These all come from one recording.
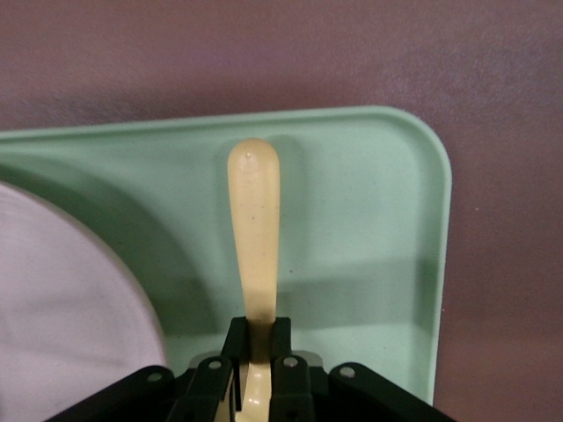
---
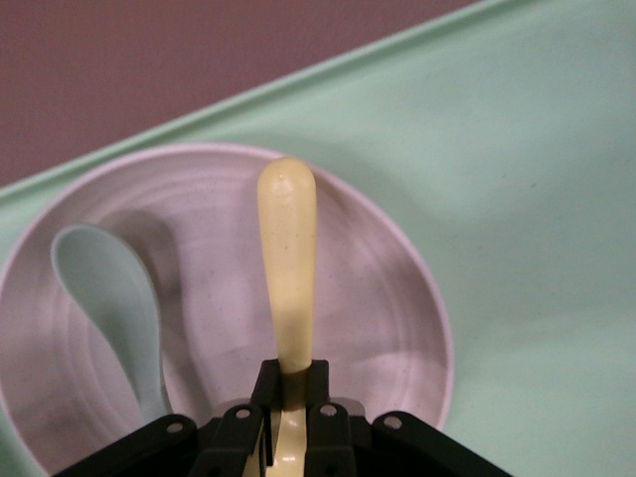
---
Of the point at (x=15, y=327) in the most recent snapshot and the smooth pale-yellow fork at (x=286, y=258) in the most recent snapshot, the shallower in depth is the smooth pale-yellow fork at (x=286, y=258) in the most recent snapshot.
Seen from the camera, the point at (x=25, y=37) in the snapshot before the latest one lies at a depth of fifteen centimetres.
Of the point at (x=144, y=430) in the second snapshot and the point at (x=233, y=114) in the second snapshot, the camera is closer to the point at (x=144, y=430) in the second snapshot.
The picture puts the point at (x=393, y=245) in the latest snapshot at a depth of seventeen centimetres.
